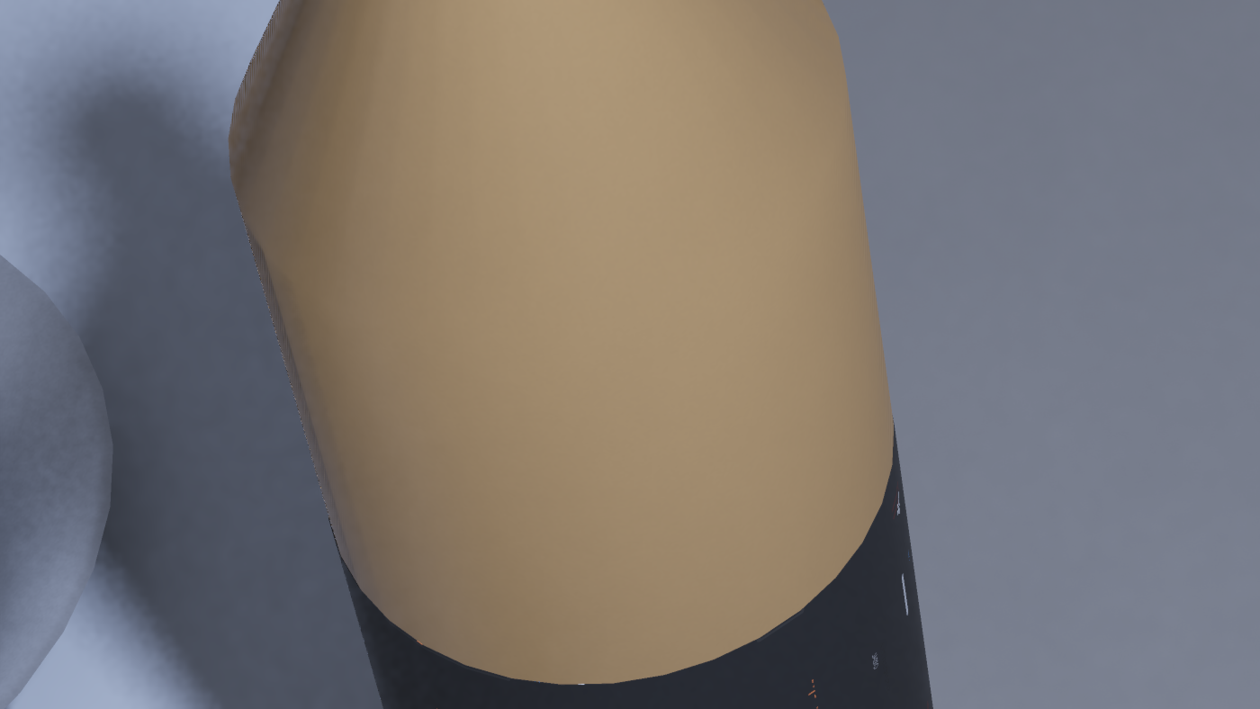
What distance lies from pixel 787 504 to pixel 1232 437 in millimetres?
1138

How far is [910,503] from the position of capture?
1.784 m

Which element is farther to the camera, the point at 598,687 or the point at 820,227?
the point at 598,687

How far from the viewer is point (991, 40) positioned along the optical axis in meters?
1.940

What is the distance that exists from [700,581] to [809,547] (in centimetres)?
2.0

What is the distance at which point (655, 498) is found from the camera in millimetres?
650

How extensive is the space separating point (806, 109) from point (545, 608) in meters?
0.086

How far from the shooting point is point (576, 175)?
0.614m

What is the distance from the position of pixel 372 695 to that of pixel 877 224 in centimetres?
101.9

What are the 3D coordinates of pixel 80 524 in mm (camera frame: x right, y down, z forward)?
(-106, 33, 893)

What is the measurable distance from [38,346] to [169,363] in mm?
30

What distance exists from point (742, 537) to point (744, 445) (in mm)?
19

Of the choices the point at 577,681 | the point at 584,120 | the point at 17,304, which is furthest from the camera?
the point at 17,304

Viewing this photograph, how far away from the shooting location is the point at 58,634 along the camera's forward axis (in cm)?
87.4

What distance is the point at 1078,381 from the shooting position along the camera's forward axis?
5.947ft

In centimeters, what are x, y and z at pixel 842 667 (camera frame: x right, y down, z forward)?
(3.2, 4.8, 70.2)

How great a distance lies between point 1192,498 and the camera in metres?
1.767

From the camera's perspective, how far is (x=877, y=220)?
74.09 inches

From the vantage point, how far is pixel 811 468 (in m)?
0.666

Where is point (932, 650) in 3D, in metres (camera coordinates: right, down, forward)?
(0.114, 0.111, 1.737)

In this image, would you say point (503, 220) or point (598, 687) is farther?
point (598, 687)

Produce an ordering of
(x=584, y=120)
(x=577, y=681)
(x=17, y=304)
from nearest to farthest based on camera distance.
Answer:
(x=584, y=120)
(x=577, y=681)
(x=17, y=304)
